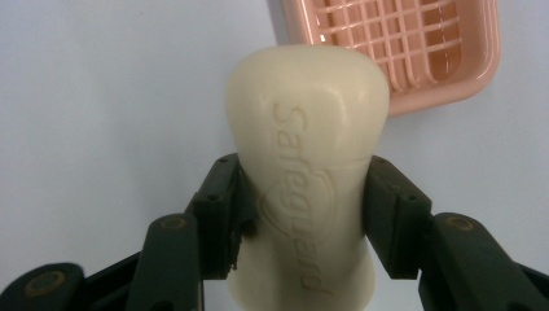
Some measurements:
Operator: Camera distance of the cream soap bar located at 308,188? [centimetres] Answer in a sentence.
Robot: The camera is separated from the cream soap bar located at 308,188 by 8.1 cm.
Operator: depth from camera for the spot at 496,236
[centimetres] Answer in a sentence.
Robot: Seen from the camera, the spot at 496,236 lies at a depth of 18.0 cm.
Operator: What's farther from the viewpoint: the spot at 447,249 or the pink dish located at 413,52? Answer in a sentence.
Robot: Between the spot at 447,249 and the pink dish located at 413,52, the object deeper in the scene is the pink dish located at 413,52.
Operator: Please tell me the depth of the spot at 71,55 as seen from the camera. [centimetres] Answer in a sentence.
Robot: The distance from the camera to the spot at 71,55 is 15.0 cm.
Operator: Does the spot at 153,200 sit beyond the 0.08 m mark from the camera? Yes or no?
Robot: yes
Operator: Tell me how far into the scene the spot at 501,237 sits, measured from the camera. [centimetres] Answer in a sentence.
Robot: The distance from the camera to the spot at 501,237 is 18.0 cm.
